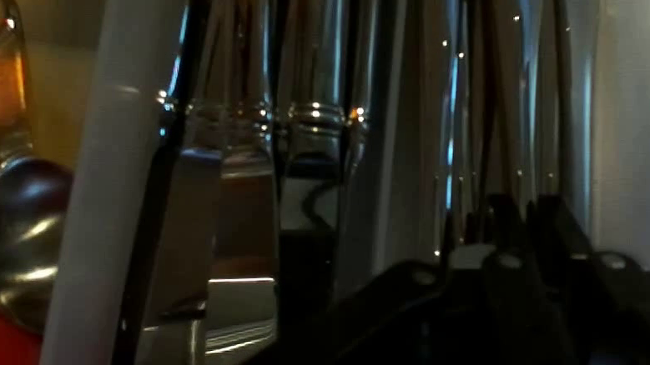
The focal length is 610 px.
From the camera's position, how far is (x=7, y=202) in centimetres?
19.1

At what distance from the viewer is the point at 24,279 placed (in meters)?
0.19

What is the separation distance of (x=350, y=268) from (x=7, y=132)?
0.12 m

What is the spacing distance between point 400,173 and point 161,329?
78 millimetres

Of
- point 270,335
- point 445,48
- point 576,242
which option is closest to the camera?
point 576,242

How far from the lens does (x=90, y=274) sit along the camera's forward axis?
0.515ft

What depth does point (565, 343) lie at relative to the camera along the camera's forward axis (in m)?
0.09

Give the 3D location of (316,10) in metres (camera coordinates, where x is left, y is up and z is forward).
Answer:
(0.002, 0.051, 0.183)

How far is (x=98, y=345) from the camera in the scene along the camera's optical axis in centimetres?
16.1

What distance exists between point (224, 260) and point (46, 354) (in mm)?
46

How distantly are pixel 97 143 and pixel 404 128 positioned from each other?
84mm

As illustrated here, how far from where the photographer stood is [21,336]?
175mm

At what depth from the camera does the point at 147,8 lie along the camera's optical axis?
6.89 inches

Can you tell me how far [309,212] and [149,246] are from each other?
0.147 feet

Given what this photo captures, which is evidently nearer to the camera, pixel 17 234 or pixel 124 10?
pixel 124 10

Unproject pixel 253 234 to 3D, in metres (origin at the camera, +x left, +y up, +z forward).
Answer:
(0.019, -0.014, 0.171)

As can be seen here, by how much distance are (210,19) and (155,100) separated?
2.9cm

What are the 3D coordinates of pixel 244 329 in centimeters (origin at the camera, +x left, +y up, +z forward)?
(2.1, -3.9, 16.7)

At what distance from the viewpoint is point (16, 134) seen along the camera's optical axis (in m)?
0.20

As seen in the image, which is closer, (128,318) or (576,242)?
(576,242)

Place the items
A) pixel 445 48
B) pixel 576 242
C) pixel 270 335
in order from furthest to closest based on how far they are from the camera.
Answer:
pixel 445 48
pixel 270 335
pixel 576 242

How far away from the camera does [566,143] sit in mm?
177

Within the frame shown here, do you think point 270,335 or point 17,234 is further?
point 17,234
